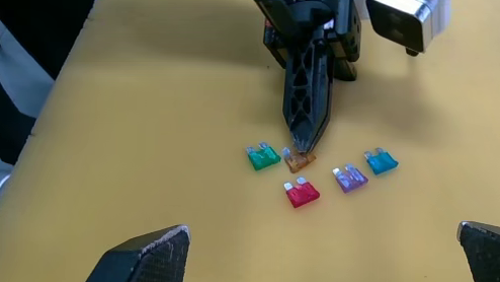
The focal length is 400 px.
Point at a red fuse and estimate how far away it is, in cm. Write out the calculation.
Pixel: (302, 194)
Opposite edges: (287, 196), (312, 186)
Span in pixels = √((312 - 287)² + (196 - 186)²) = 27 px
True span ≈ 1.7 cm
Depth = focal length · true span / span in pixels = 400 · 1.7 / 27 = 25.2 cm
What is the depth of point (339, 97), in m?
0.290
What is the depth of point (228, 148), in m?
0.257
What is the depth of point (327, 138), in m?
0.271
